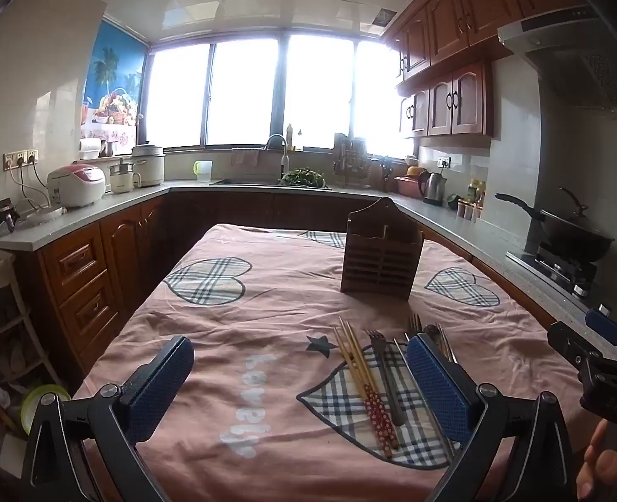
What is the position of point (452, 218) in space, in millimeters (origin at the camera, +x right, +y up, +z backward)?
(732, 168, -1166)

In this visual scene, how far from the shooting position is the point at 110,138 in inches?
59.59

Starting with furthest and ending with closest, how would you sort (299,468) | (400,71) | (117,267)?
(400,71) > (117,267) > (299,468)

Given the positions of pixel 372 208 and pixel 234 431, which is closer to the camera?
pixel 234 431

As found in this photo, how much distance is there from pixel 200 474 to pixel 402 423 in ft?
0.689

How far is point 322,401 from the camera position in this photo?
0.251 meters

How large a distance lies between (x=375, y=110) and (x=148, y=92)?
2.220 meters

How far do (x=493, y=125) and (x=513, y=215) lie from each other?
0.461 m

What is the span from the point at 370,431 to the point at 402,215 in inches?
15.93

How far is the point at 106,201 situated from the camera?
1033mm

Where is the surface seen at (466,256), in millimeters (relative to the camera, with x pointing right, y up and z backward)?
(550, -14, -777)

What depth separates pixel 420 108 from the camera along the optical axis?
61.24 inches

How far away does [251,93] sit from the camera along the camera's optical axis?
6.568ft

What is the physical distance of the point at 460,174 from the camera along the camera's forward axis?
155.5cm

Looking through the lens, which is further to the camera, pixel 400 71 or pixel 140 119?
pixel 140 119

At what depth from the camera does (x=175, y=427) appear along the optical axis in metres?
0.184

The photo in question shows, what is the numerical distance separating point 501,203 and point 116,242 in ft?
5.913

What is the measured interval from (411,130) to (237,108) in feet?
4.957

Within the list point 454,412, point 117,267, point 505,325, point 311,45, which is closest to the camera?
point 454,412

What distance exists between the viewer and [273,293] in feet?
1.517

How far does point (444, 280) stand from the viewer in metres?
0.582

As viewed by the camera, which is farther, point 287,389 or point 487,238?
point 487,238

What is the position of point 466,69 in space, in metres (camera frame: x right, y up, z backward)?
(0.870, 0.995, -0.943)
